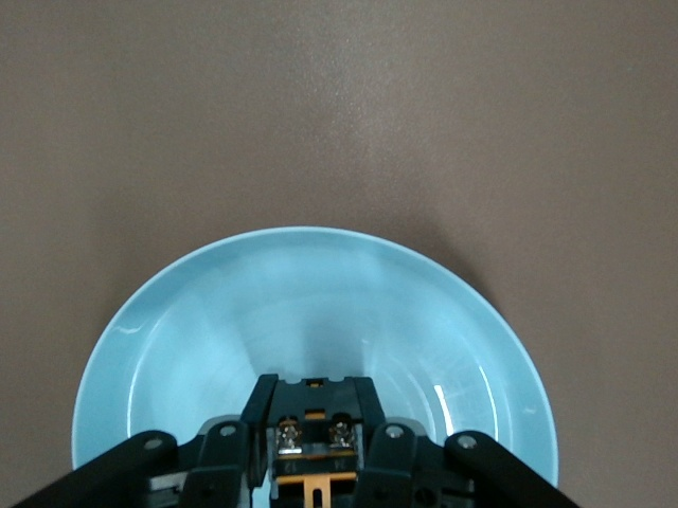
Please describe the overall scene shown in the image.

The image shows a glossy, light blue round dish resting on a plain brownish surface. A mostly black mechanical gripper with orange parts and visible screws extends into view from the bottom edge, covering part of the dish.

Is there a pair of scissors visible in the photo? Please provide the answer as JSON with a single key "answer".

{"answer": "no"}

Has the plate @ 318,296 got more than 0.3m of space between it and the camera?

No.

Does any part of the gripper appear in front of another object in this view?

Yes, it does.

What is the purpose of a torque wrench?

A torque wrench is used to tighten a fastener to a specified torque.

